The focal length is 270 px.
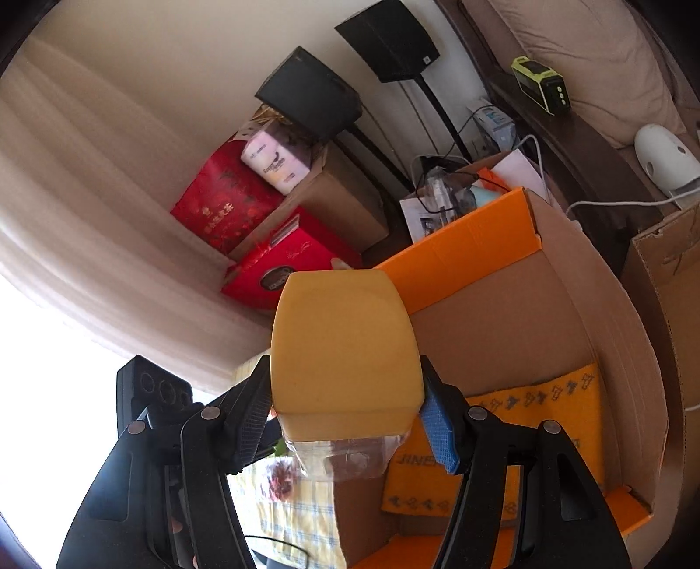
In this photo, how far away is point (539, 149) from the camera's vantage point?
16.04 inches

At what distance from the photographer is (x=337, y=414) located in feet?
0.291

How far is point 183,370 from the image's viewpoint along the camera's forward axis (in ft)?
1.600

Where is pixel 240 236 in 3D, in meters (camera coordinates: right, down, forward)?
(-0.265, -0.141, 0.653)

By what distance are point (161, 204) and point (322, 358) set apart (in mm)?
711

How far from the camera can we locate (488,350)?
243 mm

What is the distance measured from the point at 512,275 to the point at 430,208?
344mm

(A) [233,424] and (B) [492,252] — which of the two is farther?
(B) [492,252]

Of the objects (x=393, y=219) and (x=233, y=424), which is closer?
(x=233, y=424)

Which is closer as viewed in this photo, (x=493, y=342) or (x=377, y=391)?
(x=377, y=391)

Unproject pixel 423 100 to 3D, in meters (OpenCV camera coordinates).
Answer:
(0.248, -0.590, 0.654)

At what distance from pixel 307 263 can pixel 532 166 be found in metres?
0.585

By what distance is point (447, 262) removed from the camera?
0.881ft

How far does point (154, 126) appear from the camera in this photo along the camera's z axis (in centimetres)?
59.3

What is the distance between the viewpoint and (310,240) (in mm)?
573

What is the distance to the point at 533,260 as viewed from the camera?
0.247 metres

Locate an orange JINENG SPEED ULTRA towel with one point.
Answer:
[525,420]

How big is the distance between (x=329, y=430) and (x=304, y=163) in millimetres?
613
